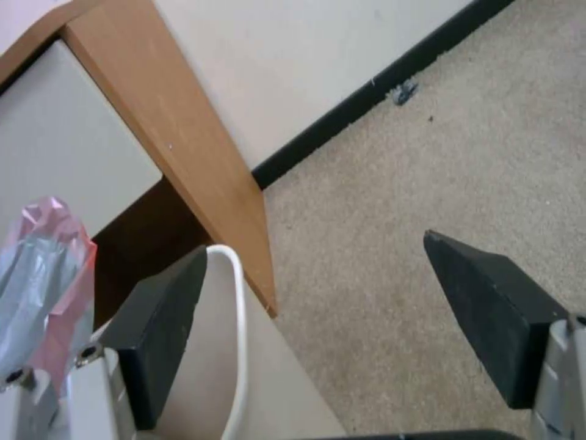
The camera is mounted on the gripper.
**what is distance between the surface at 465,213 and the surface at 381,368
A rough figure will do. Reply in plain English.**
Straight-line distance, the surface at 465,213 to the surface at 381,368: 24 cm.

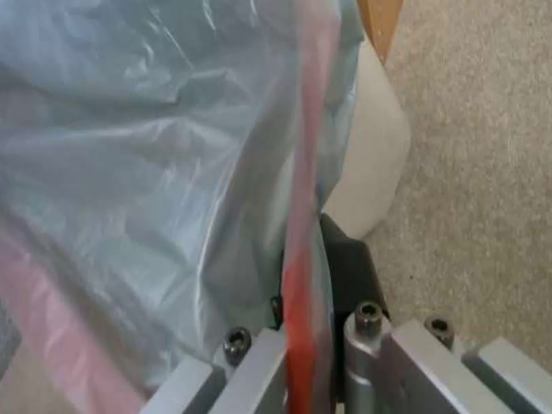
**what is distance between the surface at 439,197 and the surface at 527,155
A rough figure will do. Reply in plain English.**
Straight-line distance, the surface at 439,197 to the surface at 527,155: 10 cm.

